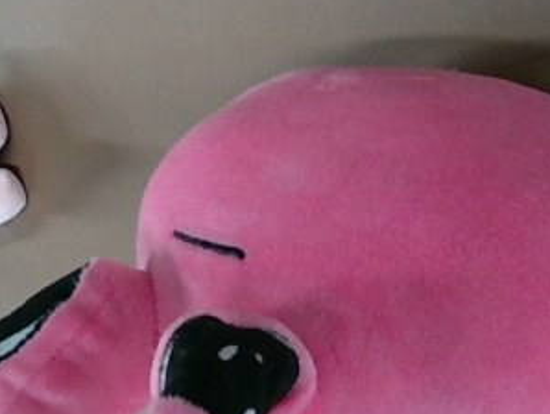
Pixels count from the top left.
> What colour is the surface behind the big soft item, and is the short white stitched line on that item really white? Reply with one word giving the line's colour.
Black
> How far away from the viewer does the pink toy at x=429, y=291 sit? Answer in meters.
0.182 m
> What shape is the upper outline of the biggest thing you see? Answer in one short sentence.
Its upper outline is a smooth, rounded curve.
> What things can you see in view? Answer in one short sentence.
I see a large pink plush toy on a grey-brown surface, and part of a pale object at the left edge.
